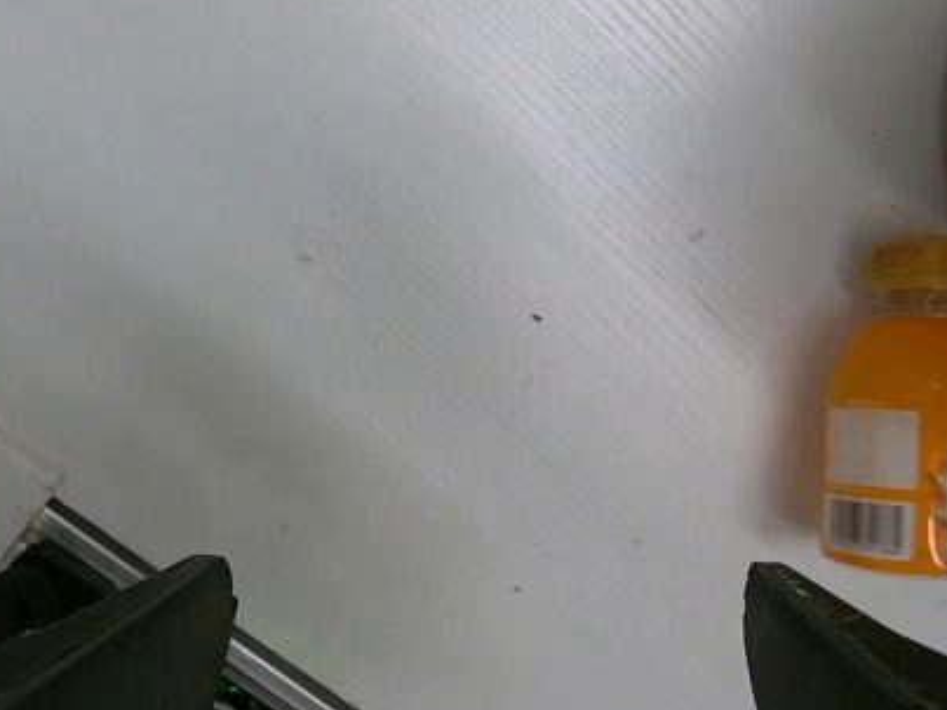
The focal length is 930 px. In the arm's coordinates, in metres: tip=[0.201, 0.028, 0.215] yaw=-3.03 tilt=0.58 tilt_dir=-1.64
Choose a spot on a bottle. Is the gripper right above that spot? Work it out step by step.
Bottle: at (922, 384)
Going straight down, the gripper lands at: (441, 349)
Error right in the picture ≈ 0.165 m
Error up in the picture ≈ -0.006 m
Picture right, in the arm's axes = (cos(yaw), sin(yaw)) = (cos(-3.03), sin(-3.03)) = (-0.994, -0.111)
Picture up, in the arm's axes = (-sin(yaw), cos(yaw)) = (0.111, -0.994)
Move = error right · picture right + error up · picture up = 0.165 · (-0.994, -0.111) + (-0.006) · (0.111, -0.994) = (-0.165, -0.012) m
New position = tip + move = (0.201, 0.028) + (-0.165, -0.012) = (0.036, 0.016) m
Distance to move = √((-0.165)² + (-0.012)²) = 0.165 m
Lined up (within 0.02 m)? 0.165 ≥ 0.02, so no
